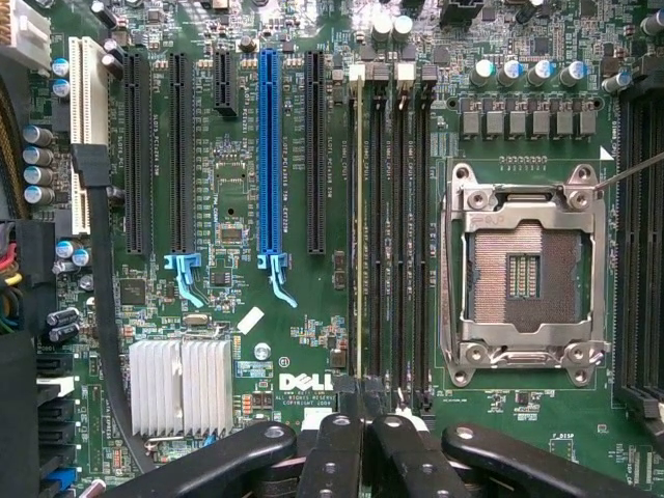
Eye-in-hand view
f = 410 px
Input: Check whether the distance from the camera to the surface at (487, 156) is below 10 centimeters.
Output: no
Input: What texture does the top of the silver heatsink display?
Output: Parallel raised fins
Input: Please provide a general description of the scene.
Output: The photograph shows a computer motherboard viewed from above, with expansion slots on the left, memory slots near the centre and a metal-framed processor socket on the right. A silver finned heatsink sits at the lower left, and a black cable runs down the left side. The dark mechanical fingers of a gripper extend into view from the bottom edge.
Input: Guess how far the CPU socket near (527, 272) is from the lens. A rough figure will do. Tell me briefly.
Output: Roughly 19 centimeters.
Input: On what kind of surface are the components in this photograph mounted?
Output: The components are mounted on a green printed circuit board.
Input: need distance the surface at (247, 283) to the CPU socket near (527, 272)
A rough figure will do. Tell me briefly.
Output: ~13 centimeters
